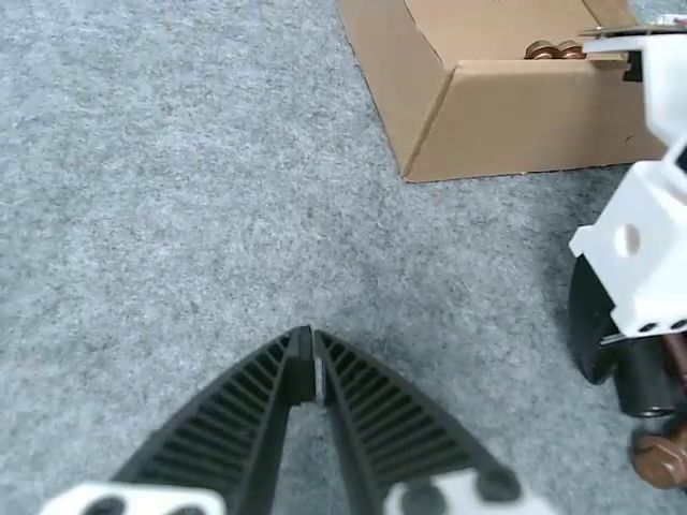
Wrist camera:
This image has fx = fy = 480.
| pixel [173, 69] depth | 242 millimeters |
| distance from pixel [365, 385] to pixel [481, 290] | 121 millimeters |
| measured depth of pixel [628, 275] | 142 millimeters |
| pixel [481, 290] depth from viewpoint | 214 millimeters |
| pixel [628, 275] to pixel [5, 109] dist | 250 millimeters |
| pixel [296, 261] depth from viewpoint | 203 millimeters |
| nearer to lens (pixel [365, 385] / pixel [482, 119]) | pixel [365, 385] |
